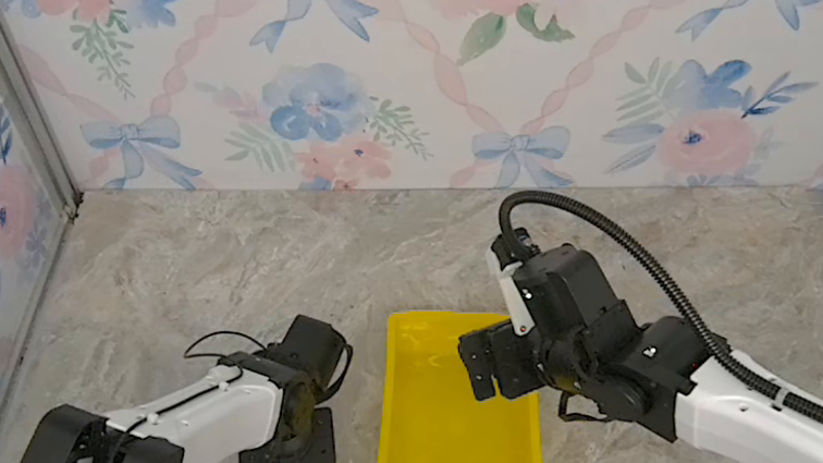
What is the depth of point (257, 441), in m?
0.67
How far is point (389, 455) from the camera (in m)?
0.89
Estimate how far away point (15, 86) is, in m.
1.07
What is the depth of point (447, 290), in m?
1.12
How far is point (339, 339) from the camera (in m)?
0.82
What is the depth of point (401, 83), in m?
1.11
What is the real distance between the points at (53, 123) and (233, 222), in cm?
28.6
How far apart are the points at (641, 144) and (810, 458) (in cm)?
76.0
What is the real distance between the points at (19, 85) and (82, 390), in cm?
41.4
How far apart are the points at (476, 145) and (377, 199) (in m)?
0.17
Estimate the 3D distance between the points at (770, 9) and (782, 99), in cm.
15.1
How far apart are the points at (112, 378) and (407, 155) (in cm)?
51.7
